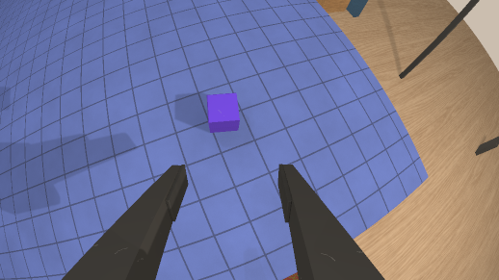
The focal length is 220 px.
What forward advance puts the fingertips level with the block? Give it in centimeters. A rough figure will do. 9
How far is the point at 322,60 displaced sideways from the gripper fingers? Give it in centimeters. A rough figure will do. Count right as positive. 11
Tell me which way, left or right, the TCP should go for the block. left
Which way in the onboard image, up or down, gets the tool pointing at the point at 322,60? up
